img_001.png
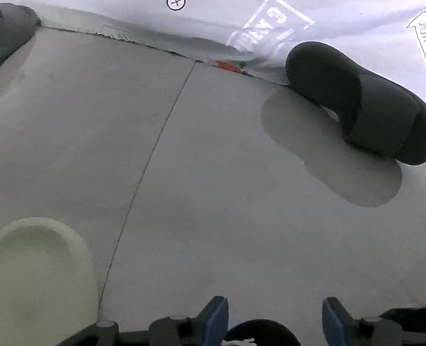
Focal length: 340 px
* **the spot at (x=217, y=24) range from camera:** 49.6cm
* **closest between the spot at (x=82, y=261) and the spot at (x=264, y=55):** the spot at (x=82, y=261)
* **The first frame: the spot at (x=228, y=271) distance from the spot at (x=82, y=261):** 12.2cm
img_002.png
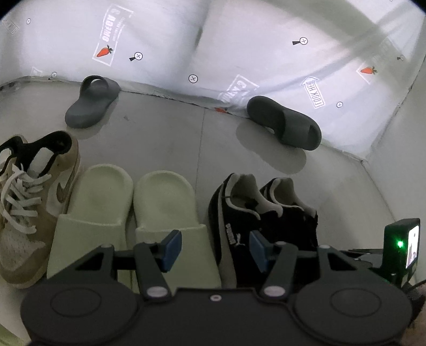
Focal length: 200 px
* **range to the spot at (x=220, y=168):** 42.3cm
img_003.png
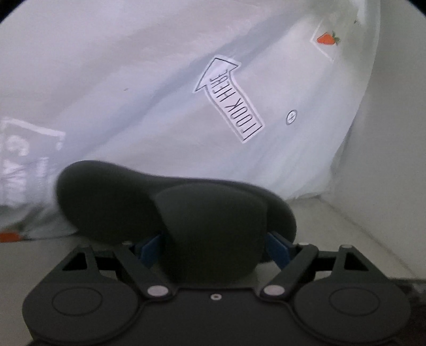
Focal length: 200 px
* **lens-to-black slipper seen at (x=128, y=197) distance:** 15.6cm
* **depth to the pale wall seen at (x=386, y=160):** 40.7cm
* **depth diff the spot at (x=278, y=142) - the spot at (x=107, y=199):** 18.3cm
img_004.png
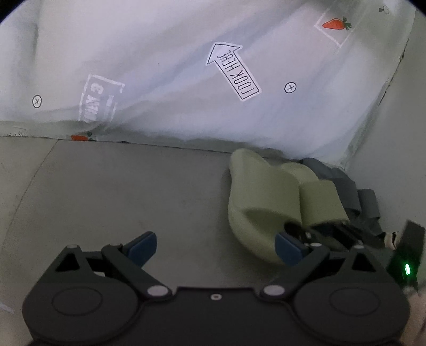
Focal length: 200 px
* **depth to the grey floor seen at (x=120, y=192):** 28.7cm
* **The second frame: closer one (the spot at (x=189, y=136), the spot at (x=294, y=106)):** the spot at (x=189, y=136)
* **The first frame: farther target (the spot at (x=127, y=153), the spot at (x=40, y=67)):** the spot at (x=40, y=67)
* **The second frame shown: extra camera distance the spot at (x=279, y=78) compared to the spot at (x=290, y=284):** 52.1cm
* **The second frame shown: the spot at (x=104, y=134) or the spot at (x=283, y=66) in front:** the spot at (x=104, y=134)
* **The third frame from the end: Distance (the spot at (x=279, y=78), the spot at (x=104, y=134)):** 54.3cm
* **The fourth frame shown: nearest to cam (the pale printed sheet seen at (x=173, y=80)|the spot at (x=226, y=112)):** the pale printed sheet seen at (x=173, y=80)
